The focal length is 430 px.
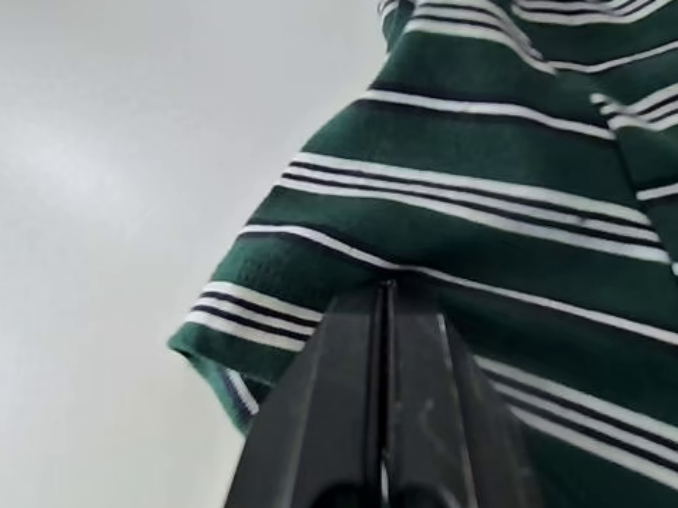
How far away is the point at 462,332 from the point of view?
0.287 feet

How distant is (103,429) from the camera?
0.100m

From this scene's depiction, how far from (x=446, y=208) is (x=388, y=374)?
4.1cm

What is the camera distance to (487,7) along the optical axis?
10.5 cm

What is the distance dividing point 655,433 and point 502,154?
62 mm

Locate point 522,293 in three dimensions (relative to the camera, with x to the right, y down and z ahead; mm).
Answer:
(38, 8, 87)

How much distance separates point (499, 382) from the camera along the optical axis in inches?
3.36

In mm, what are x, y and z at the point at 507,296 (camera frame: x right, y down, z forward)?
(35, 9, 87)

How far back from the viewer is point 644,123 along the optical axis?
0.096m

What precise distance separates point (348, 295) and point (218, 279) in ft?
0.092

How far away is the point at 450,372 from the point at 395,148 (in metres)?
0.053

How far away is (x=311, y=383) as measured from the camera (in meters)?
0.064

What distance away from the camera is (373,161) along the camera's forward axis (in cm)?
9.7

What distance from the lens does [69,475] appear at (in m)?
0.098

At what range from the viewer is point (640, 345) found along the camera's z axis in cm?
7.9

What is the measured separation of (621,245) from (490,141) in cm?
3.5

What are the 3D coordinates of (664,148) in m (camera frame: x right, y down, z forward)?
(0.073, -0.024, 0.092)
